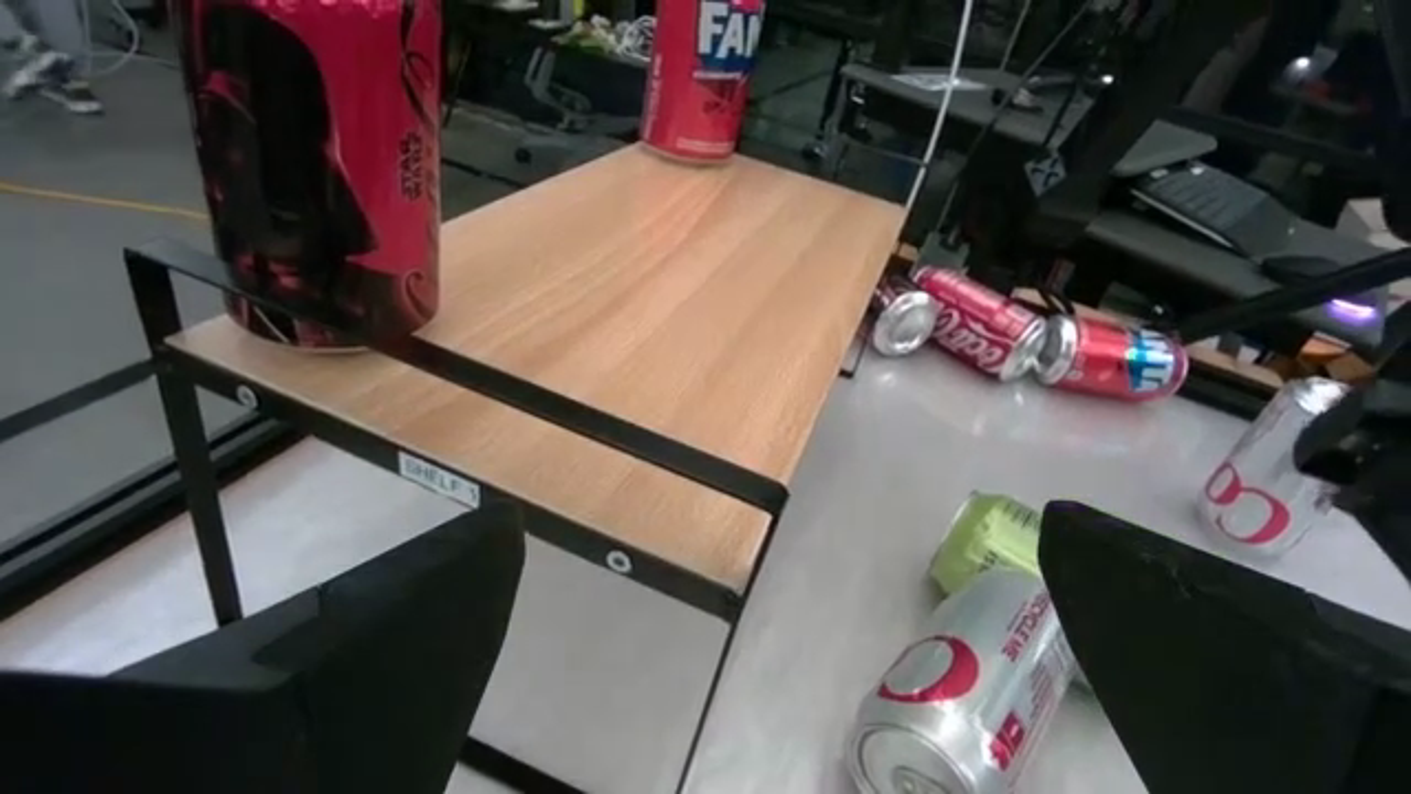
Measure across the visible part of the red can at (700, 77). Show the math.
Actual span ≈ 6.1 cm
Edge pixels: (651, 71), (745, 84)
Apparent span = sqrt((745 - 651)^2 + (84 - 71)^2) = 95 px
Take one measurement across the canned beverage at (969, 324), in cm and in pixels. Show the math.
Actual span ≈ 6.4 cm
Edge pixels: (954, 353), (988, 289)
Apparent span = sqrt((988 - 954)^2 + (353 - 289)^2) = 72 px
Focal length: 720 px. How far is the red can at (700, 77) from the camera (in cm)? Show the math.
Depth = focal length * actual span / apparent span = 720 * 6.1 / 95 = 46.2 cm
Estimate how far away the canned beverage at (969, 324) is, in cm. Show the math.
Depth = focal length * actual span / apparent span = 720 * 6.4 / 72 = 64.0 cm
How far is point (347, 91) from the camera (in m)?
0.185
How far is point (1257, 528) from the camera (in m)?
0.489
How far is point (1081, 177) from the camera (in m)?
0.640
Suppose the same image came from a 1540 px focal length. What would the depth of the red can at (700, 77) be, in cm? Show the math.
Depth = focal length * actual span / apparent span = 1540 * 6.1 / 95 = 98.9 cm
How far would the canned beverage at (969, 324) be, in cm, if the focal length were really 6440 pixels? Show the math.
Depth = focal length * actual span / apparent span = 6440 * 6.4 / 72 = 572.4 cm
